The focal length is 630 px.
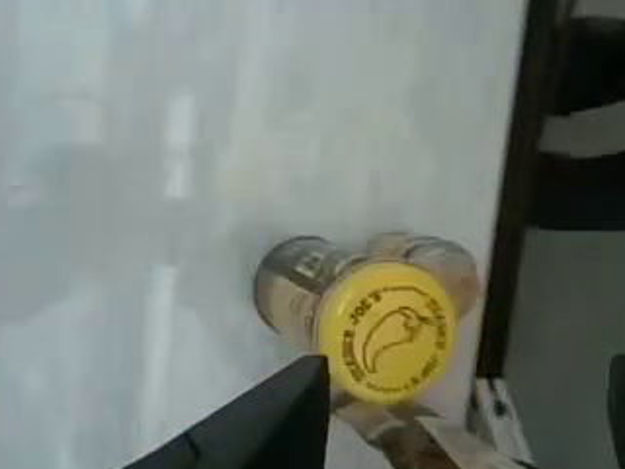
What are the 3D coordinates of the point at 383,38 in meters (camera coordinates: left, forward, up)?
(-0.036, 0.316, 0.096)

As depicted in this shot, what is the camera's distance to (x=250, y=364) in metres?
0.31

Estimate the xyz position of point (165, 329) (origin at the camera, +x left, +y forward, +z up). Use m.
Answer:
(0.064, 0.295, -0.043)

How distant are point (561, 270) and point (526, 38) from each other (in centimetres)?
78.9

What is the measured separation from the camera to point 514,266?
1.149ft

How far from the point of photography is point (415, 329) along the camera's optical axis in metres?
0.23

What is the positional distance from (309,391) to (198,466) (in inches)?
0.99

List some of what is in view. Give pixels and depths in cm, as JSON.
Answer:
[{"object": "foil packet", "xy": [444, 458], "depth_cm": 24.0}, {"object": "yellow-lidded jar", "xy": [385, 333], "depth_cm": 22.6}]

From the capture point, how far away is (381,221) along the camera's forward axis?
0.32m

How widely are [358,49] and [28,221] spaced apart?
16.4cm

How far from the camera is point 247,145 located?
300 mm

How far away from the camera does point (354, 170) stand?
0.32 m

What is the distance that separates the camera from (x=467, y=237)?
0.34 meters

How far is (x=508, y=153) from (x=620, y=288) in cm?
88.5

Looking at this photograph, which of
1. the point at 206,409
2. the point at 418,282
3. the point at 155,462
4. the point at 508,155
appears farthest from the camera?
the point at 508,155

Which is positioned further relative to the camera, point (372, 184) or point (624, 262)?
point (624, 262)

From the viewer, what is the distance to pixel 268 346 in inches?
12.22

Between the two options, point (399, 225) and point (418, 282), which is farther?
point (399, 225)
